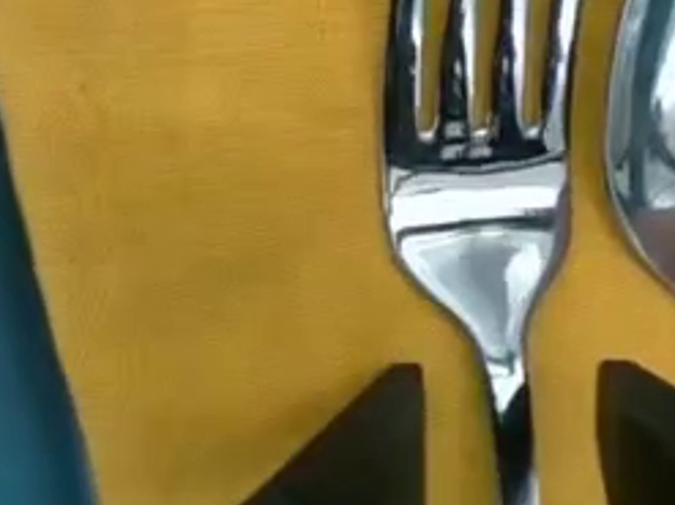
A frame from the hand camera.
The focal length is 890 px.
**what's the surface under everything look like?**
It's a flat, yellow-orange surface with a faint texture.

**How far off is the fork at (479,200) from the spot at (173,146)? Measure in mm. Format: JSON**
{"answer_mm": 37}

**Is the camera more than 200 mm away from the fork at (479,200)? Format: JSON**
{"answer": false}

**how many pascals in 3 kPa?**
3000 Pa

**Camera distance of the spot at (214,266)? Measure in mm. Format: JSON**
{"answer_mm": 106}

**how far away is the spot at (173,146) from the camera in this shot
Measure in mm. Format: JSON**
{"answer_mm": 104}

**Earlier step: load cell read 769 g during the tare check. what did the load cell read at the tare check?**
769 g

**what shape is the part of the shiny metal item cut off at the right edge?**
It's a smooth, rounded oval, like the bowl of a spoon.

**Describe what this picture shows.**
A close-up from above of a shiny metal fork between two dark gripper fingers, with part of a spoon at the right and something blue along the left edge.

